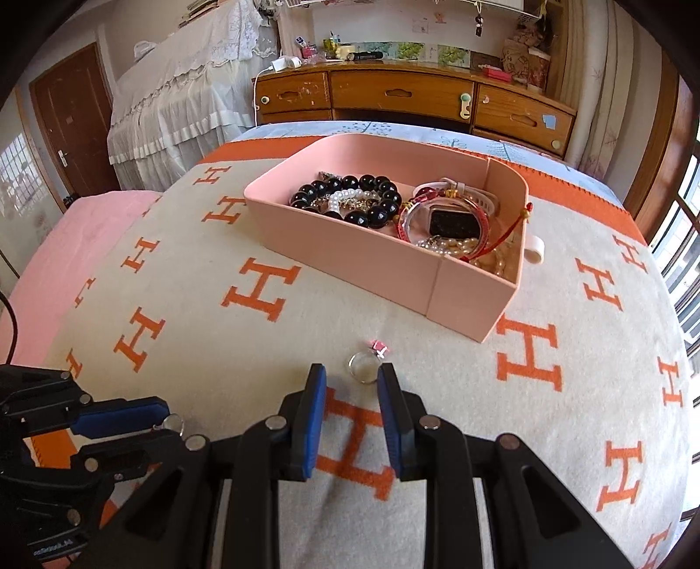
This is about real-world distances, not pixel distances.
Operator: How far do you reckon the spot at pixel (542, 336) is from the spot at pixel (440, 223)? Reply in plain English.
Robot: I'd say 4.0 inches.
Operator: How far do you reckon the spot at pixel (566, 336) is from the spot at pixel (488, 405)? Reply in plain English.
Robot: I'd say 3.0 inches.
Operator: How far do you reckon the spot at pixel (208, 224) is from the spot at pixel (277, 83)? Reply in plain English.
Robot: I'd say 36.8 inches.
